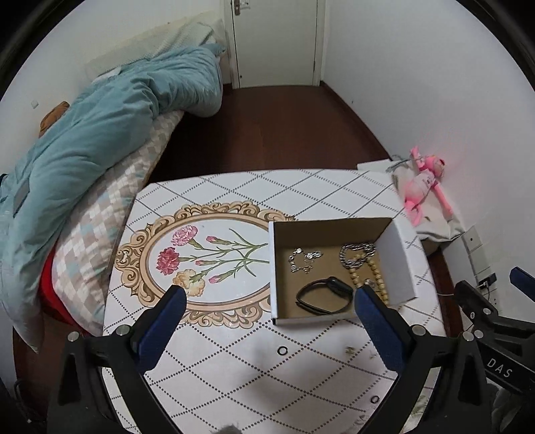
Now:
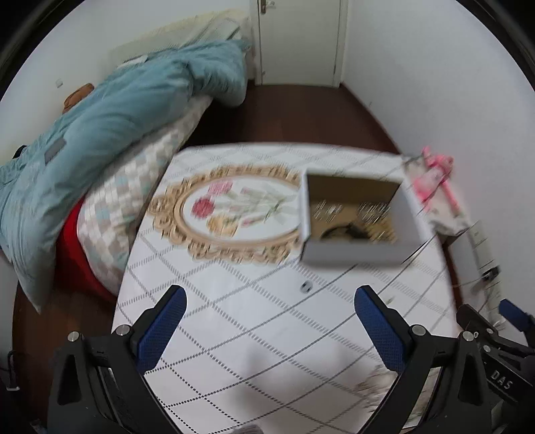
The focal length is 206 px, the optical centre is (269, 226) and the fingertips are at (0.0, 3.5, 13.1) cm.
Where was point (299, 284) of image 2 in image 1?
[275, 347]
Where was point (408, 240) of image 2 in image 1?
[397, 287]
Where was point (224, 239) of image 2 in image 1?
[192, 300]
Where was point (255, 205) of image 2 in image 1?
[223, 255]
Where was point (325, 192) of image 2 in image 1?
[299, 239]
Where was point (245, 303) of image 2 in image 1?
[221, 368]
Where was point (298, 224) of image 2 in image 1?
[271, 278]
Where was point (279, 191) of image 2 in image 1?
[249, 235]
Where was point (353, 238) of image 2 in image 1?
[333, 297]
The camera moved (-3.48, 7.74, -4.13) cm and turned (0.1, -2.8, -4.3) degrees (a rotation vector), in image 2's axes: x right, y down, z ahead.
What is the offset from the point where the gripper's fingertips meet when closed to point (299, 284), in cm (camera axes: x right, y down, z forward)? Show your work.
In image 1: (275, 347)
Lens distortion: too large to triangulate
Depth by eye ~ 27.3 cm
Right of the camera ~ 4.1 cm
Down from the camera ~ 8.0 cm
From the fingertips = (right, down, depth) - fingertips = (4.1, 8.0, 27.3) - (0.0, 3.5, 13.1) = (4.1, 4.5, 14.2) cm
Is that point where the fingertips would close? no
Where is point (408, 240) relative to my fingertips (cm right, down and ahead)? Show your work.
In image 1: (397, 287)
Lens distortion: too large to triangulate
Depth by eye ~ 26.4 cm
Right of the camera ~ 21.5 cm
Down from the camera ~ 2.1 cm
From the fingertips = (right, down, depth) - fingertips = (21.5, 2.1, 26.4) - (0.0, 3.5, 13.1) = (21.5, -1.4, 13.3) cm
Is that point where the fingertips would close? no
